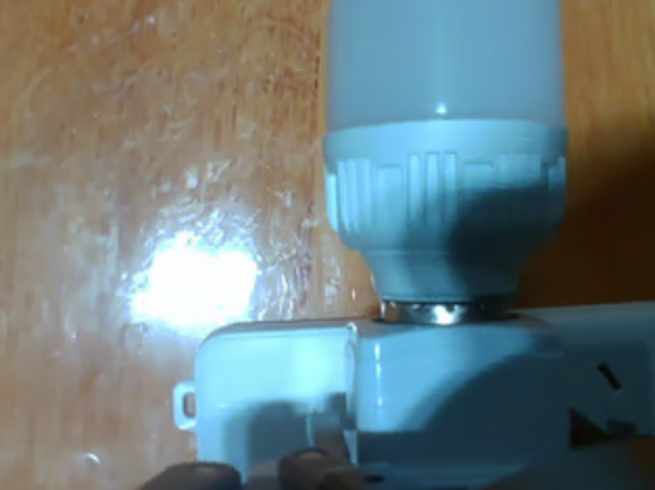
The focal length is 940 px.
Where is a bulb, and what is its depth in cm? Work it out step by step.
Position in the image: (447, 111)
Edge pixels: (330, 127), (564, 127)
Size in the image = 564 - 330 = 234 px
True size ≈ 4.7 cm
Depth = focal length · true size / size in the image = 940 · 4.7 / 234 = 18.9 cm
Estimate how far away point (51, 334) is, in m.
0.28
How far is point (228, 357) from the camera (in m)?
0.24
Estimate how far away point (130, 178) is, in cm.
27.9
